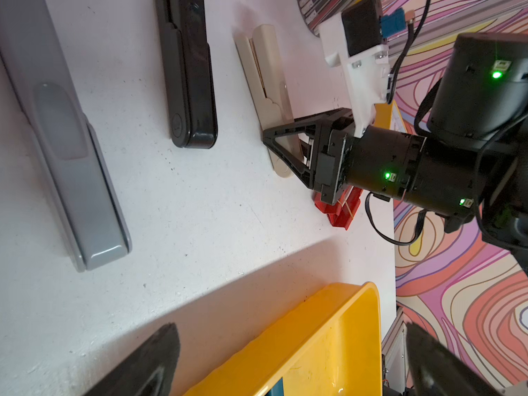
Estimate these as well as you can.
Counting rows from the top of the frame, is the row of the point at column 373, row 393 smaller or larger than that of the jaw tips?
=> larger
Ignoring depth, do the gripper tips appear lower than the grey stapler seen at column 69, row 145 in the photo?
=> yes
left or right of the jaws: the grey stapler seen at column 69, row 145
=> left
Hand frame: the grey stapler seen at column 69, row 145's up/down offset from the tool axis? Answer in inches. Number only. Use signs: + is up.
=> 2.4
